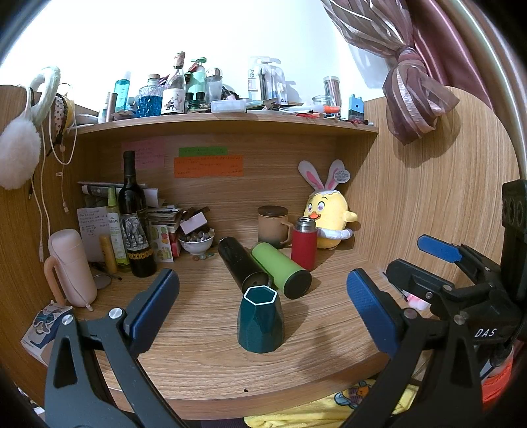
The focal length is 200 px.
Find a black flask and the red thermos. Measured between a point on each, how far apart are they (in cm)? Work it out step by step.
Black flask: at (242, 263), depth ~ 40.8 cm
Red thermos: at (303, 243), depth ~ 45.6 cm
Offset across the image ~ 14.1 cm
Depth offset = 45.6 - 40.8 = 4.8 cm
Straight-line distance = sqrt(offset across the image**2 + depth offset**2) = sqrt(14.1**2 + 4.8**2) = 14.9 cm
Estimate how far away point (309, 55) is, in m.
0.561
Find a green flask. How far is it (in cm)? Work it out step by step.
Location: (280, 269)
Edge pixels: (272, 279), (289, 257)
Span in the image = sqrt((289 - 272)**2 + (279 - 257)**2) = 28 px
Physical span ~ 5.8 cm
Depth = focal length * physical span / span in the image = 200 * 5.8 / 28 = 41.4 cm
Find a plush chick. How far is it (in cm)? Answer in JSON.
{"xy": [327, 214], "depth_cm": 55.2}
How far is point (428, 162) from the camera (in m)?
0.303
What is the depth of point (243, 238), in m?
0.667
